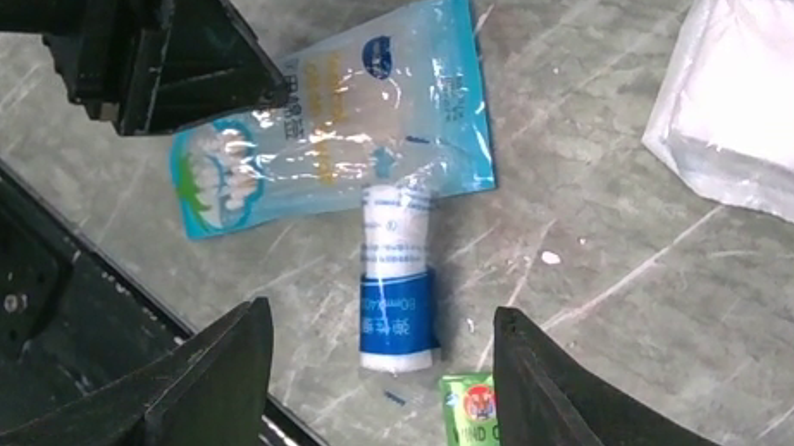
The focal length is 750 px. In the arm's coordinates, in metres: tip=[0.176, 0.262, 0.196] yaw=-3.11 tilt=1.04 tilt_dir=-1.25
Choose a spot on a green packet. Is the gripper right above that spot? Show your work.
Green packet: at (471, 419)
Where the gripper would land: (587, 312)
Error right in the picture ≈ -0.044 m
Error up in the picture ≈ -0.045 m
Picture right, in the arm's axes = (cos(yaw), sin(yaw)) = (cos(-3.11), sin(-3.11)) = (-1.000, -0.032)
Picture up, in the arm's axes = (-sin(yaw), cos(yaw)) = (0.032, -1.000)
Move = error right · picture right + error up · picture up = -0.044 · (-1.000, -0.032) + (-0.045) · (0.032, -1.000) = (0.043, 0.046) m
Goal = tip + move = (0.176, 0.262) + (0.043, 0.046) = (0.219, 0.308) m
Length of the move = √(0.043² + 0.046²) = 0.063 m
Lined up (within 0.02 m)? 0.063 ≥ 0.02, so no
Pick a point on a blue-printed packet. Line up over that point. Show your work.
Blue-printed packet: at (384, 117)
Where the gripper would land: (587, 312)
Error right in the picture ≈ -0.087 m
Error up in the picture ≈ 0.090 m
Picture right, in the arm's axes = (cos(yaw), sin(yaw)) = (cos(-3.11), sin(-3.11)) = (-1.000, -0.032)
Picture up, in the arm's axes = (-sin(yaw), cos(yaw)) = (0.032, -1.000)
Move = error right · picture right + error up · picture up = -0.087 · (-1.000, -0.032) + 0.090 · (0.032, -1.000) = (0.090, -0.087) m
Goal = tip + move = (0.176, 0.262) + (0.090, -0.087) = (0.266, 0.175) m
Length of the move = √(0.090² + (-0.087)²) = 0.125 m
Already lined up (within 0.02 m)? 0.125 ≥ 0.02, so no
